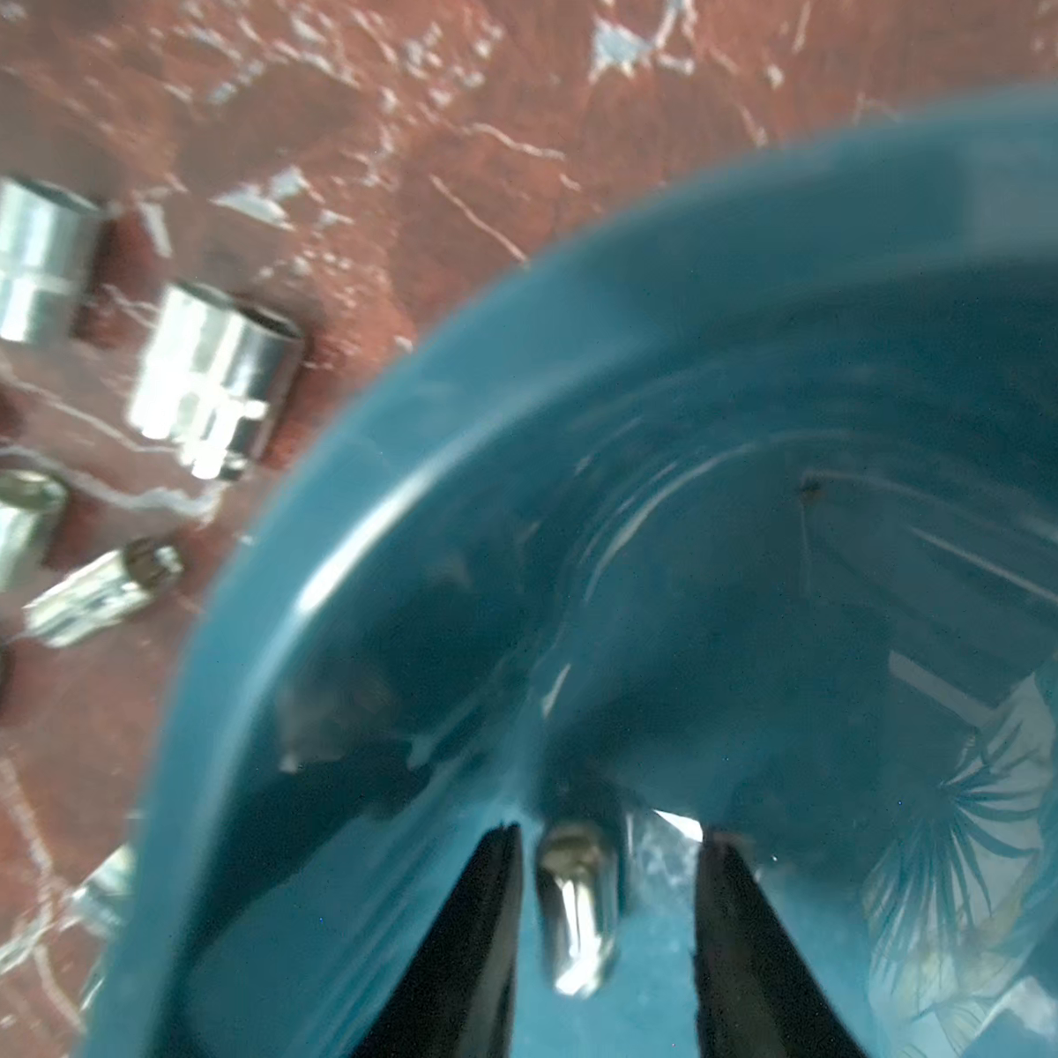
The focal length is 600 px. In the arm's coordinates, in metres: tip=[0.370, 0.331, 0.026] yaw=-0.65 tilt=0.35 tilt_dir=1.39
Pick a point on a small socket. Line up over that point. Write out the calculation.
Small socket: at (12, 501)
Going straight down, the gripper lands at: (609, 842)
Gap right in the image ≈ -0.109 m
Gap up in the image ≈ 0.050 m
Image right, in the arm's axes = (cos(yaw), sin(yaw)) = (cos(-0.65), sin(-0.65)) = (0.796, -0.605)
Image up, in the arm's axes = (-sin(yaw), cos(yaw)) = (0.605, 0.796)
Move = gap right * image right + gap up * image up = -0.109 * (0.796, -0.605) + 0.050 * (0.605, 0.796) = (-0.057, 0.106) m
Goal = tip + move = (0.370, 0.331) + (-0.057, 0.106) = (0.313, 0.437) m
Length of the move = sqrt((-0.057)^2 + 0.106^2) = 0.120 m
Lined up already (within 0.02 m)? 0.120 >= 0.02, so no
